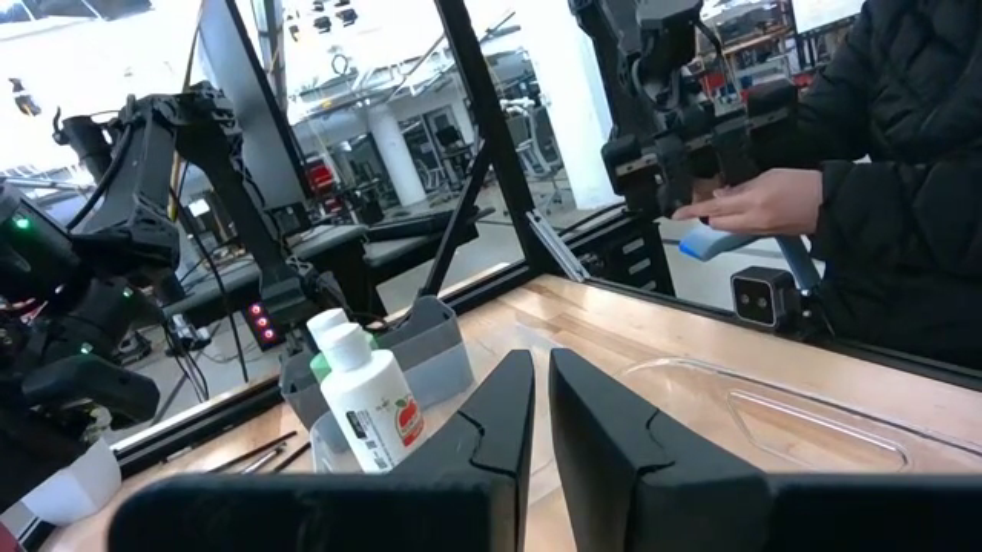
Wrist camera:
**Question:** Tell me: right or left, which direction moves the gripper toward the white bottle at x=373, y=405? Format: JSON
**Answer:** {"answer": "left"}

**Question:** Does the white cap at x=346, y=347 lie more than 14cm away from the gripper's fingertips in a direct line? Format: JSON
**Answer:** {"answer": true}

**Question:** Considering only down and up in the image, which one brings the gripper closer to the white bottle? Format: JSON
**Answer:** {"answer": "down"}

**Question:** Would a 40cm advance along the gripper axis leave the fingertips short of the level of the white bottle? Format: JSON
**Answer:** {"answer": false}

